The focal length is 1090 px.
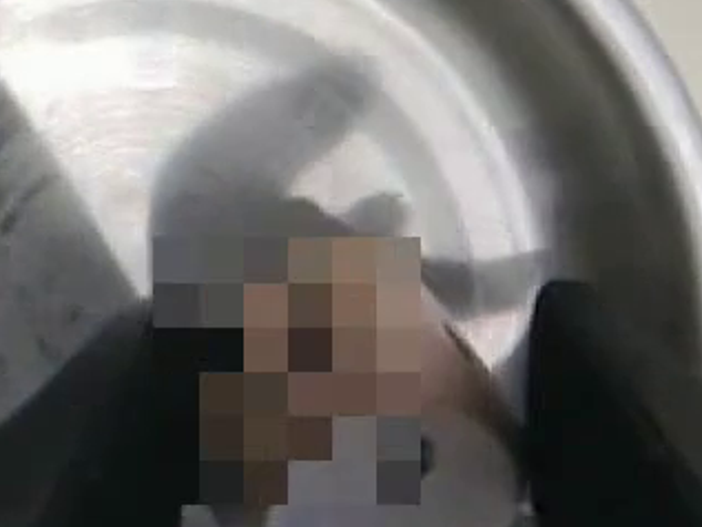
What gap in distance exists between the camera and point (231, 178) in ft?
0.647

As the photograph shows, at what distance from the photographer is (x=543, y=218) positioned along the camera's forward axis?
199 millimetres

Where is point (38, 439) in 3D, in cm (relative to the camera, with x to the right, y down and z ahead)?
(-2.5, 1.4, 8.9)

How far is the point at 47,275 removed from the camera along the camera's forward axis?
19.6 centimetres

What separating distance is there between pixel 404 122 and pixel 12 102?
0.232 ft

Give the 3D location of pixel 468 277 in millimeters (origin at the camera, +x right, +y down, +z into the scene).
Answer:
(22, 2, 204)

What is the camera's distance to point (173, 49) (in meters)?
0.192

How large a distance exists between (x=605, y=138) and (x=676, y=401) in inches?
3.54

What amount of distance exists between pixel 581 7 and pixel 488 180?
0.049 m

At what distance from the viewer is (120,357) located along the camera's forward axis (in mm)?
106

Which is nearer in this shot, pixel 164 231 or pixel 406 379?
pixel 406 379

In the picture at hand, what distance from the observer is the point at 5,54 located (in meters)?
0.189

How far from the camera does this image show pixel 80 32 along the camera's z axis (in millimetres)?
190

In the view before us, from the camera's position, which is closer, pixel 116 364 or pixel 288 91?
pixel 116 364

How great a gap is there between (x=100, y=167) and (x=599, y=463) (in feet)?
0.388

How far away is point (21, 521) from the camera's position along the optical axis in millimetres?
76

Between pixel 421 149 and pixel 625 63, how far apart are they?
0.049 m

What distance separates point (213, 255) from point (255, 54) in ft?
0.123

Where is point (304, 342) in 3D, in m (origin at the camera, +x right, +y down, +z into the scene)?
(-0.004, 0.007, 0.104)

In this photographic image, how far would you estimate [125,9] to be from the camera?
0.190 metres

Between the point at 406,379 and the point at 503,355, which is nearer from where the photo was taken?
the point at 406,379
